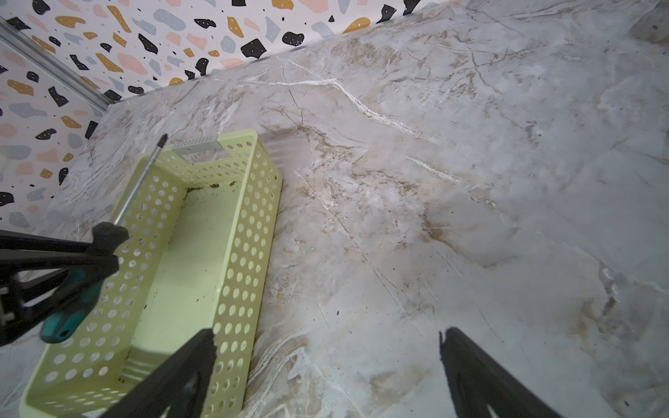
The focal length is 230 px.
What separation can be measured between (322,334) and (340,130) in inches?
10.04

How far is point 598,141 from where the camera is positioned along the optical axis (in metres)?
0.23

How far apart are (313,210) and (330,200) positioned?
0.03m

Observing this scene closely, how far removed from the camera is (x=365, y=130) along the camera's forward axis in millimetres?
335

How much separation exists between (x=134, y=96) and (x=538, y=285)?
96.1cm

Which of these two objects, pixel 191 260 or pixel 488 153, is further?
pixel 191 260

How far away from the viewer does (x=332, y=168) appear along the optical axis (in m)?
0.33

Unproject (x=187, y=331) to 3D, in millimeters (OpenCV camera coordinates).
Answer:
(-176, 144, 292)

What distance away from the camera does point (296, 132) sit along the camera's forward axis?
379 millimetres

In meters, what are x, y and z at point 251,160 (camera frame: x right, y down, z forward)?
(-0.089, -0.050, 0.266)

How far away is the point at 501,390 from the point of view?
0.06 meters

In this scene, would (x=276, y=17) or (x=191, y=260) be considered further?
(x=276, y=17)

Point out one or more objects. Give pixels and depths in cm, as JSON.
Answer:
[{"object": "marble tabletop", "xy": [470, 181], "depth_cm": 25.8}]

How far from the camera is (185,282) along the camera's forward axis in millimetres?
324

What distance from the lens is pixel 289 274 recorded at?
0.28m

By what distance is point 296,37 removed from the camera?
0.50m

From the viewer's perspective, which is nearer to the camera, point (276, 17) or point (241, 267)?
point (241, 267)

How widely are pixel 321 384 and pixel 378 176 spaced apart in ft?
0.72
